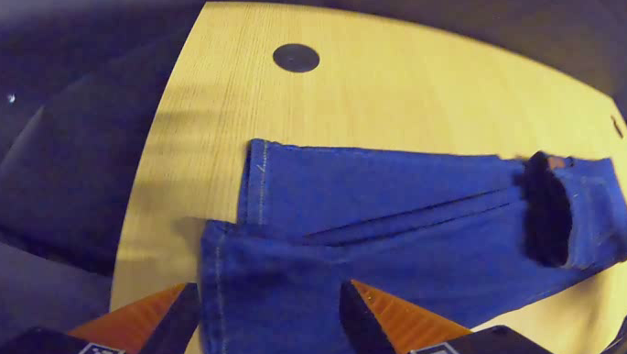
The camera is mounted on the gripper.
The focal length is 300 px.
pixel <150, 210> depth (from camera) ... 0.222 meters
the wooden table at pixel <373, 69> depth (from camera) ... 0.333 meters
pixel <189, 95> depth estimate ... 0.268 meters
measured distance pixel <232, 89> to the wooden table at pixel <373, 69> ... 0.175 meters
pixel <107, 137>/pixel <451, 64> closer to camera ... Pixel <107, 137>
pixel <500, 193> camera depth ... 0.292 meters
